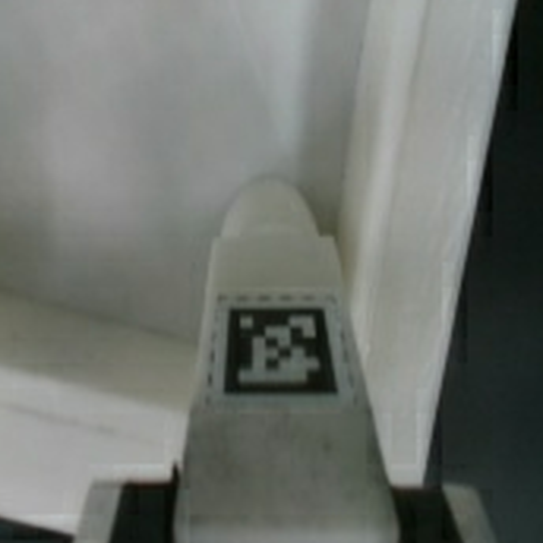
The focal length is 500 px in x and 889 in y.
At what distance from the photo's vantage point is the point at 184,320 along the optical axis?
0.163m

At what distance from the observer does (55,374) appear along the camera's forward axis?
0.138 meters

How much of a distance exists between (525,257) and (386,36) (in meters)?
0.073

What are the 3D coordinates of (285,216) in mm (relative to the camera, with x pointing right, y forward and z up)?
(4, 141, 9)

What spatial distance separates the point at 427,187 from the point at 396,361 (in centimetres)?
2.8

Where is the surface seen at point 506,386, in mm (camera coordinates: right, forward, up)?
(80, 176, -22)

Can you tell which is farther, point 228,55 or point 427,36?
point 228,55

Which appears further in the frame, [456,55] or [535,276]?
[535,276]

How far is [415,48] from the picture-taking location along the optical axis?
4.84 inches

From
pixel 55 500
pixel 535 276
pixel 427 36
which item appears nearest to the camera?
pixel 427 36

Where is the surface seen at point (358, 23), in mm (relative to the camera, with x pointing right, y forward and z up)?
(25, 147, 41)

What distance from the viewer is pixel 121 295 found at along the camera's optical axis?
0.524ft

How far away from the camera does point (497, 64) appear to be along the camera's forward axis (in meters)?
0.125

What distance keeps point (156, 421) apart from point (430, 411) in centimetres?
7.8

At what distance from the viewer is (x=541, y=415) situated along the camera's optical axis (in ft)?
0.586

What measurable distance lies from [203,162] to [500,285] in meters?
0.099

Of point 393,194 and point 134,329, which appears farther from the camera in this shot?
point 134,329

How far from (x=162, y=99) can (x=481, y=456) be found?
0.129m

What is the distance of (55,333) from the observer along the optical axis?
15.0cm

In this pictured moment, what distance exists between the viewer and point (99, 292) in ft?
0.521

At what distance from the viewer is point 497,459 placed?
18.1 centimetres

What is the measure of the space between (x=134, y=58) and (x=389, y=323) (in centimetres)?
8.5

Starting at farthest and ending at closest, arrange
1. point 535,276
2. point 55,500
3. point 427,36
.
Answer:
point 535,276, point 55,500, point 427,36
